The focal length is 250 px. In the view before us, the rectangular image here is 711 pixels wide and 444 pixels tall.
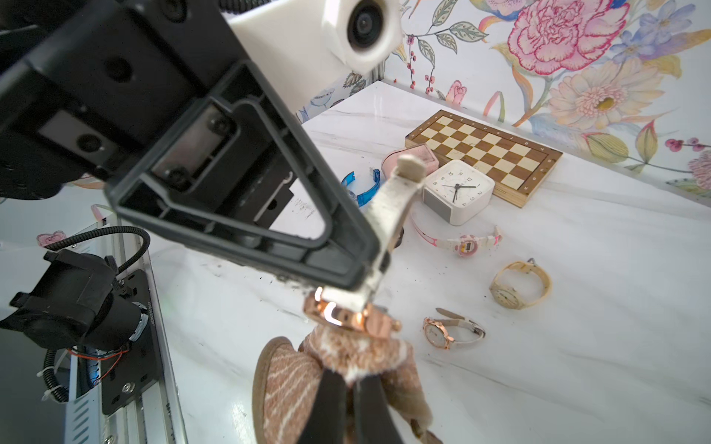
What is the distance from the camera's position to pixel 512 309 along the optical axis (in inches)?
12.26

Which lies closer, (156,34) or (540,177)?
(156,34)

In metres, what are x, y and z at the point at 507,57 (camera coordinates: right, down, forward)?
(0.329, -0.296, 0.508)

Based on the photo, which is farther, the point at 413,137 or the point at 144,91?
the point at 413,137

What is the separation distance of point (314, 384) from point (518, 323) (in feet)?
1.032

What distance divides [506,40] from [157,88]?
24.89 inches

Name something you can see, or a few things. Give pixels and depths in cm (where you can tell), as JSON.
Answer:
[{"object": "small pink box", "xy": [419, 152]}, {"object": "cream watch", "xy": [519, 284], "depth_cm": 32.8}, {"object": "marble table", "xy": [596, 365], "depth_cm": 26.5}, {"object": "cloth", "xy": [293, 384]}, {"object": "chessboard", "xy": [484, 152], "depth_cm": 45.3}, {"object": "pink-and-white watch", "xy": [467, 244], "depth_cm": 35.6}]

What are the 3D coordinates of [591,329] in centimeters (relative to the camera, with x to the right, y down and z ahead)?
(28.1, 12.5, 28.5)

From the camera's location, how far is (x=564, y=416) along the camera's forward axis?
24.6 centimetres

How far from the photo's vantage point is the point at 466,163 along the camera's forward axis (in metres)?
0.432

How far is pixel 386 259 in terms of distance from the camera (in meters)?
0.070

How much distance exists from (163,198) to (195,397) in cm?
34.8

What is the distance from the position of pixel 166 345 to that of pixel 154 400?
63 mm

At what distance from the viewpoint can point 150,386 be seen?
12.82 inches

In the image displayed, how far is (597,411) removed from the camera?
0.801 ft

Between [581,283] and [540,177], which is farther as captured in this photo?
[540,177]

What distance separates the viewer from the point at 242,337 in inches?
13.64

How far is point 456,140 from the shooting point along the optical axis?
0.488 m
